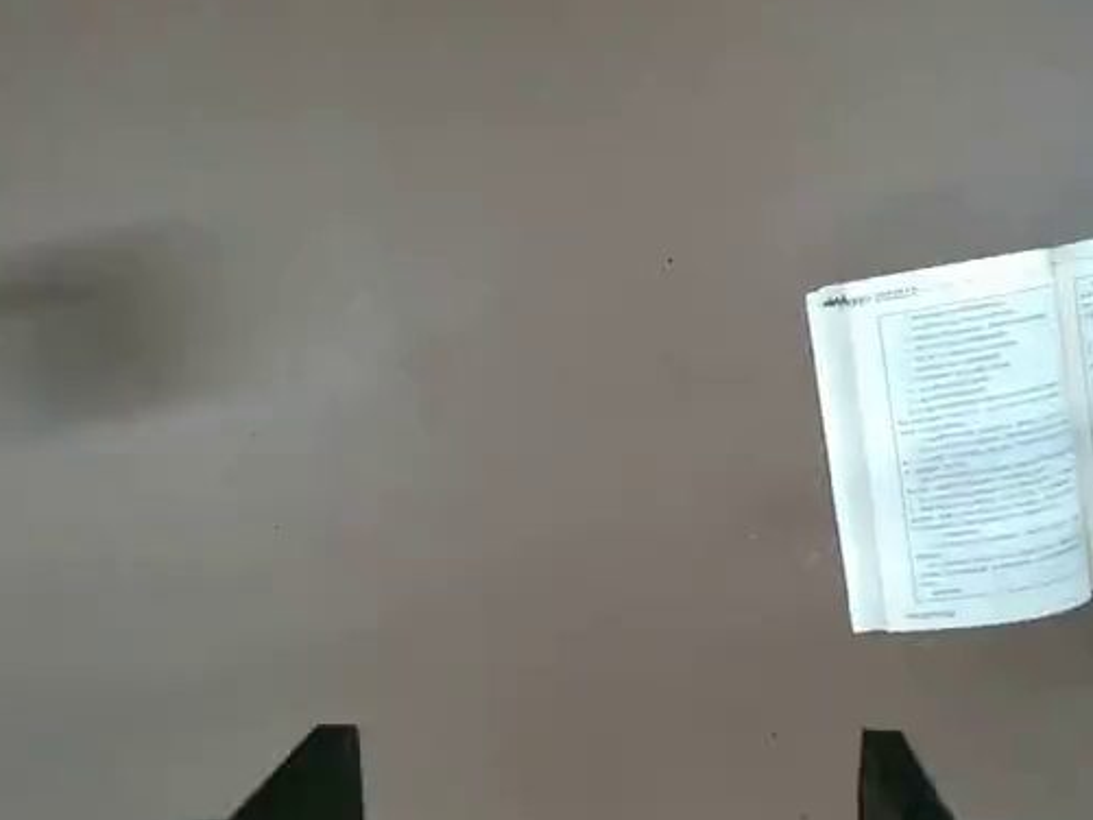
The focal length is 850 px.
Looking at this image, is the printed page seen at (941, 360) too wide for a gripper whose fingers open to 9.4 cm? (yes/no) yes
If the printed page seen at (941, 360) had to go to where the book seen at (1072, 421) is, what would the move be in the camera's left/right, up/down and forward/back directions? 9.8 cm right / 3.7 cm down / 3.0 cm forward
